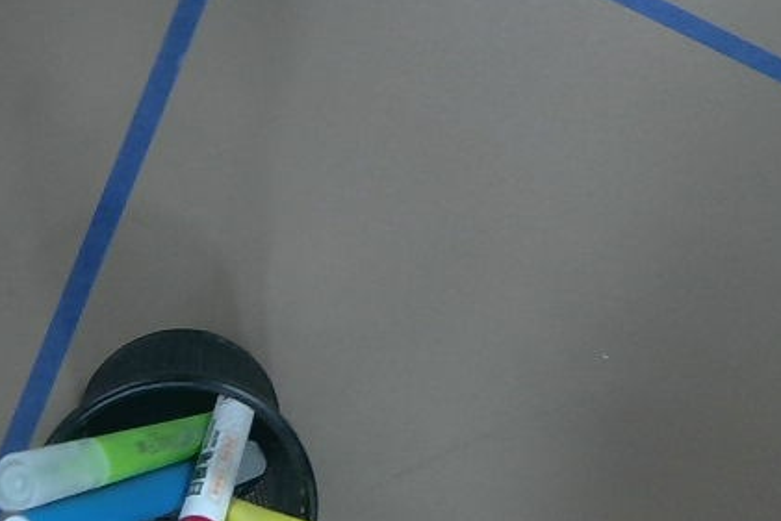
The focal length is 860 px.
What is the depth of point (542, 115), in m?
0.370
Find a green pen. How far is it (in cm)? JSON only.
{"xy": [45, 473], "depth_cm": 23.6}
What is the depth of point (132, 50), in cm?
33.9
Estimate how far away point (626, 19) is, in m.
0.371
